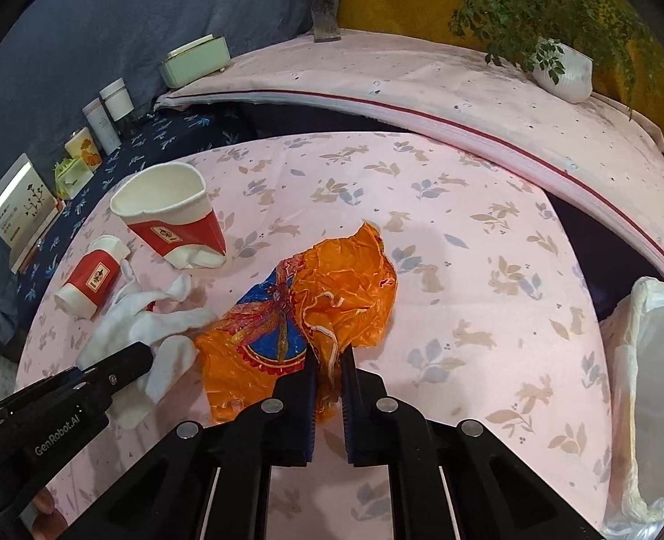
**Question:** Find a glove and give the pixel.
**Answer:** <151, 324>

**Question:** I'd like to know which is nearer the camera: pixel <153, 373> or pixel <233, 80>. Use a full sentence.
**Answer:** Pixel <153, 373> and pixel <233, 80> differ in depth, and the closer of them is pixel <153, 373>.

**Question:** Give a pixel on a crumpled orange snack wrapper, and its distance along the optical axis in centimeters.
**Answer:** <328, 297>, 11.3 centimetres

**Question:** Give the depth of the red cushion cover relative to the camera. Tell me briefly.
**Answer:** I don't see a red cushion cover.

**Question:** Let me know the depth of pixel <210, 95>. Tell me briefly.
**Answer:** Pixel <210, 95> appears at a camera distance of 47.1 centimetres.

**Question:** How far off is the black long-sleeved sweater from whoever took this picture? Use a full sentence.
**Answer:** This image doesn't seem to have a black long-sleeved sweater in it.

